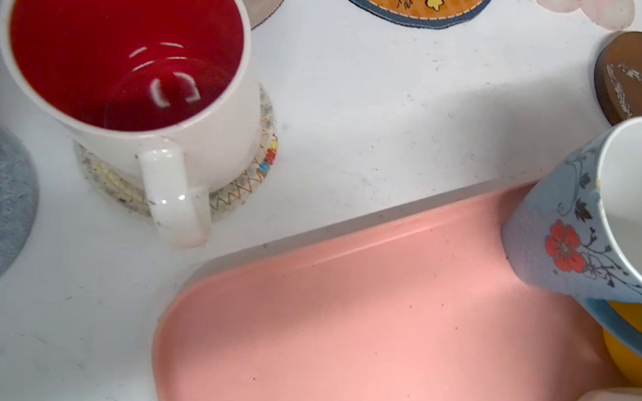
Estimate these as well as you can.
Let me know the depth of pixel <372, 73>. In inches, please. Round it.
11
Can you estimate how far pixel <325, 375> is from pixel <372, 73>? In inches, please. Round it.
8
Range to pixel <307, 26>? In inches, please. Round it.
11
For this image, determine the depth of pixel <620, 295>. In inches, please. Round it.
6
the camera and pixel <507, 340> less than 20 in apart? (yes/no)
Yes.
